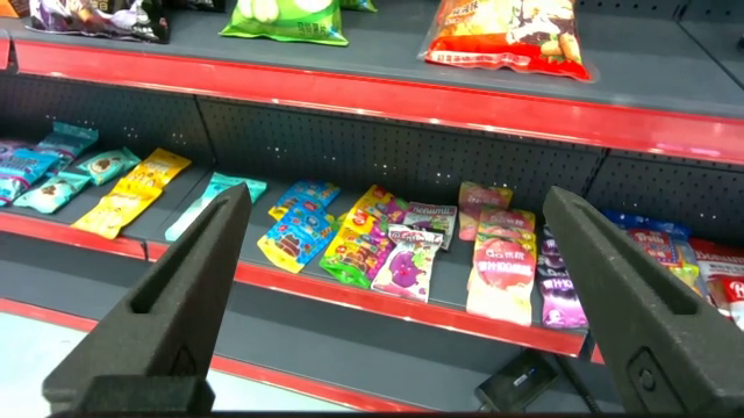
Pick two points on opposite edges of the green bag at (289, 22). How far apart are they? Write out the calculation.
Physical size ≈ 14.1 cm
Edge pixels: (229, 22), (340, 22)
Size in the image = 340 - 229 = 111 px
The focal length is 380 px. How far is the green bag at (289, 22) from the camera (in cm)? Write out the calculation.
Depth = focal length × physical size / size in the image = 380 × 14.1 / 111 = 48.3 cm
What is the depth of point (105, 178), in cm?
88.1
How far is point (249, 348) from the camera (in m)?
0.98
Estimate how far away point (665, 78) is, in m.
0.41
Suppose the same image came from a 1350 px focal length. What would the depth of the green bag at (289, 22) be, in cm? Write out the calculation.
Depth = focal length × physical size / size in the image = 1350 × 14.1 / 111 = 171.5 cm
